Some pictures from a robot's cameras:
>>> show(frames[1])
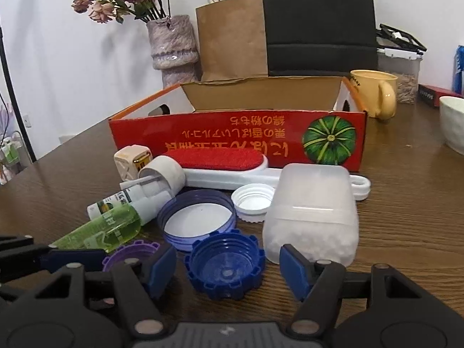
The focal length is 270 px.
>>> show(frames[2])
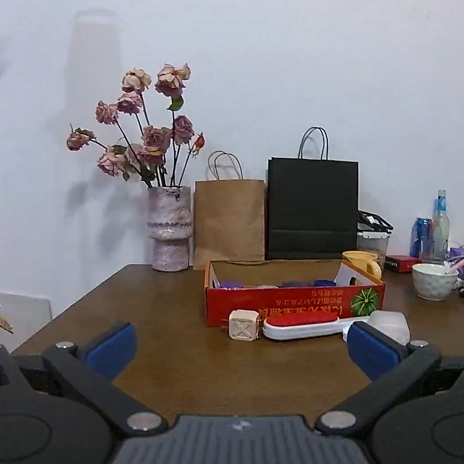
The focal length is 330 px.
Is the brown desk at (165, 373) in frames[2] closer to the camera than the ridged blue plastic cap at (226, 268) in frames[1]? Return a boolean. false
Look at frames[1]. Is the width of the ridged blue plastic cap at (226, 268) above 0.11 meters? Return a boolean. false
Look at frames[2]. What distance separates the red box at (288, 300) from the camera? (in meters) around 0.551 meters
